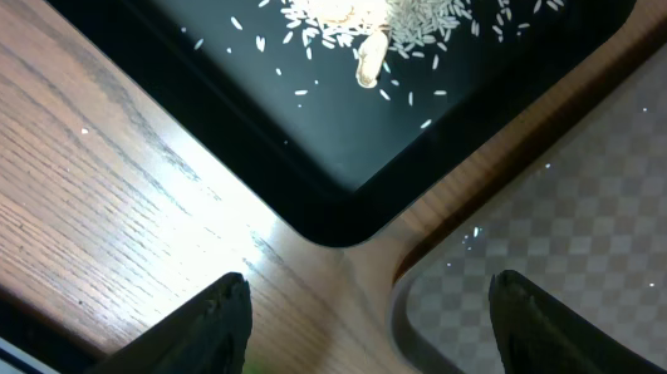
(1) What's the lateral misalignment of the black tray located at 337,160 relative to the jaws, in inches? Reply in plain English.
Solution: Compared with the fingertips, the black tray located at 337,160 sits off to the side by 0.6 in left.
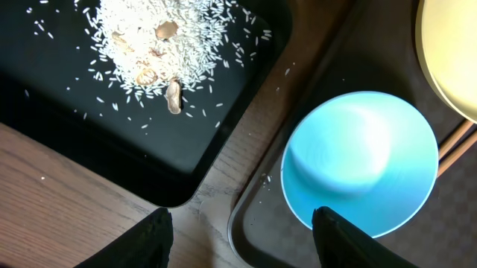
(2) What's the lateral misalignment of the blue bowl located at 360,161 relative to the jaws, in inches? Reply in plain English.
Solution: Compared with the fingertips, the blue bowl located at 360,161 sits off to the side by 4.5 in right.
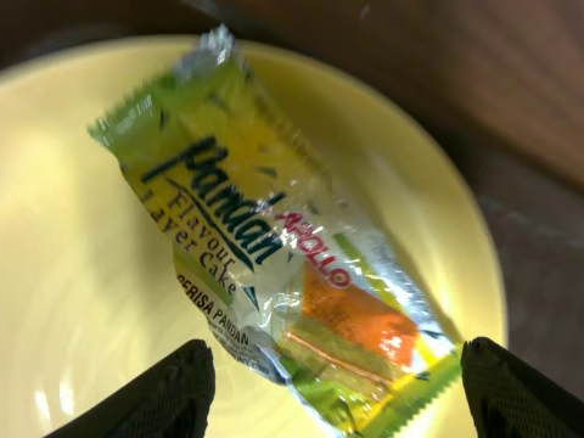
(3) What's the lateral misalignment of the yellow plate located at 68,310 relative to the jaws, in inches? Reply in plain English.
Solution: Compared with the fingertips, the yellow plate located at 68,310 sits off to the side by 2.9 in left.
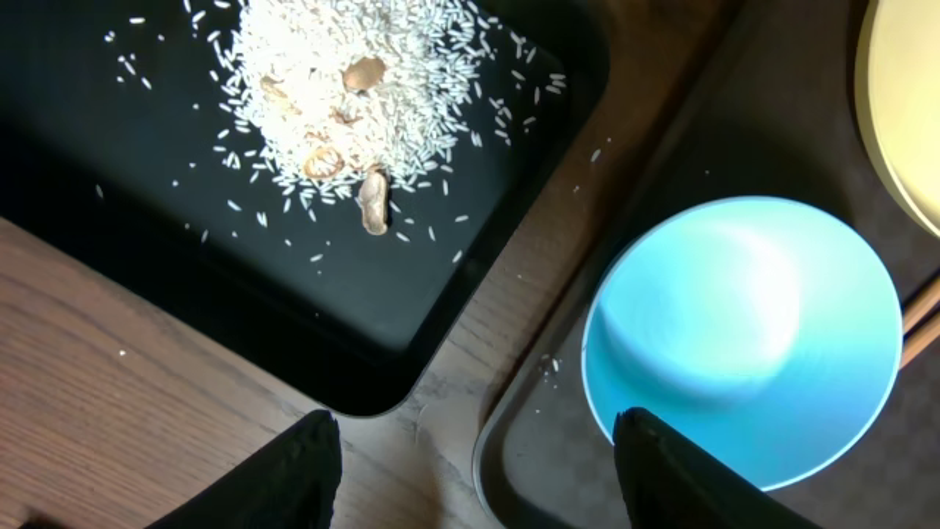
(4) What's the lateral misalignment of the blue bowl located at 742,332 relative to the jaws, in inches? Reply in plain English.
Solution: Compared with the fingertips, the blue bowl located at 742,332 sits off to the side by 5.0 in right.
